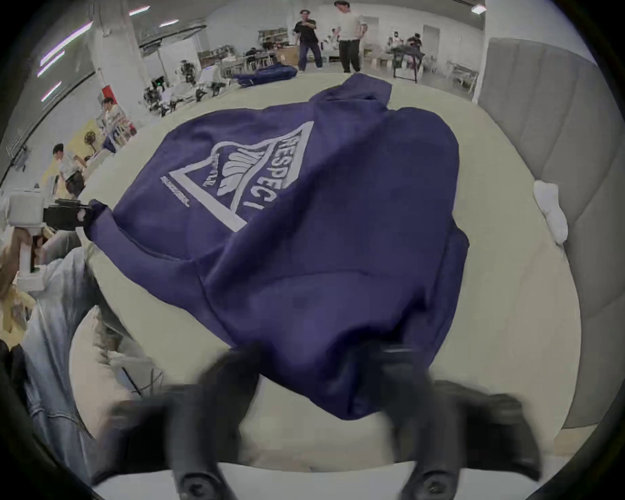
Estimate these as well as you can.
How far does point <234, 103> lie from the point of view of this shot (centimeters)? A rough figure will do. Just the number.
48
If I'm looking through this camera, how far away is point <238, 94> (centimeters)? A rough figure will do. Just the number.
58
Depth order question: does point <168, 123> come after point <249, 98> going away from the camera?
Yes.
